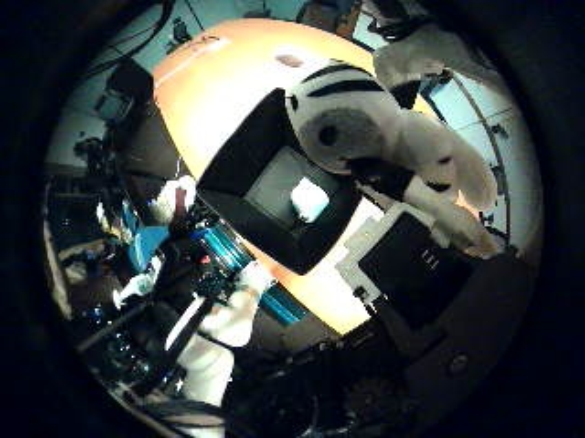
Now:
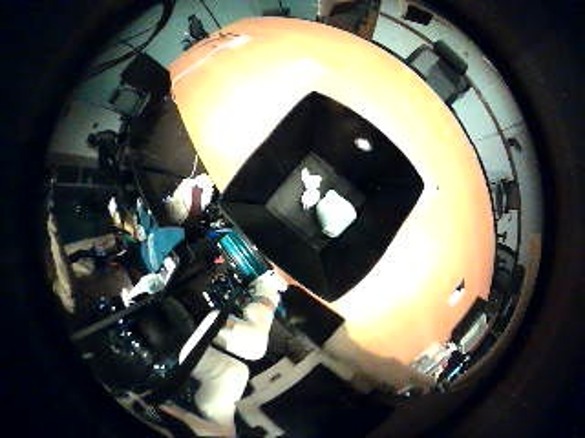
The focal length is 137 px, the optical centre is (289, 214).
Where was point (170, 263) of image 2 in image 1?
[157, 262]
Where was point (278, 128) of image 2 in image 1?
[247, 121]
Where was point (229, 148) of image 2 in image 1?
[209, 146]
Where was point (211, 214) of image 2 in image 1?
[196, 216]
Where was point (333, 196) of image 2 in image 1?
[306, 183]
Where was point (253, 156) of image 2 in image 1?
[225, 146]
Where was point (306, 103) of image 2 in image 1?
[275, 97]
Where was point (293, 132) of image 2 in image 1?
[263, 125]
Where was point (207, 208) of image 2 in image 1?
[192, 211]
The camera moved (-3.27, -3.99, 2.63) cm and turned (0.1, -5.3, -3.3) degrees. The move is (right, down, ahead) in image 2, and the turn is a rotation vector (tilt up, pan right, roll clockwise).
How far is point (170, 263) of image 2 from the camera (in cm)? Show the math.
Match in image 1: (157, 262)
Lens distortion: too large to triangulate
Depth ≈ 47.8 cm
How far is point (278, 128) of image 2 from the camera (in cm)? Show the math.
Match in image 1: (247, 121)
Lens distortion: too large to triangulate
Depth ≈ 22.1 cm
